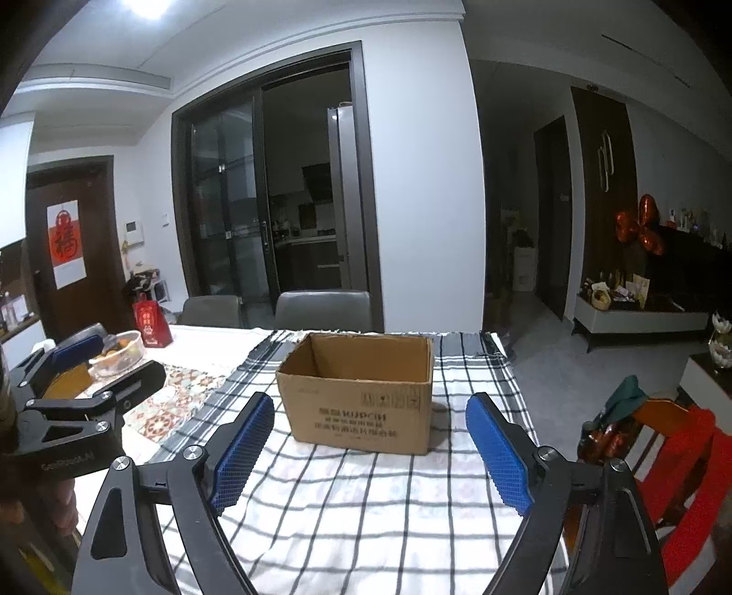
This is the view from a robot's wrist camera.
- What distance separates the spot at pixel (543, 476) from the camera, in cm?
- 7.3 cm, roughly.
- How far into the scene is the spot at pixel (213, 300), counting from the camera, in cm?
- I'd say 104.5 cm.
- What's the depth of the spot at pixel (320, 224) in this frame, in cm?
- 388.0 cm from the camera.
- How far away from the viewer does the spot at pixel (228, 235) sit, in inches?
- I'd estimate 71.3 in.
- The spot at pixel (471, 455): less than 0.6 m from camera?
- yes
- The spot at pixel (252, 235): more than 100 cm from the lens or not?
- yes
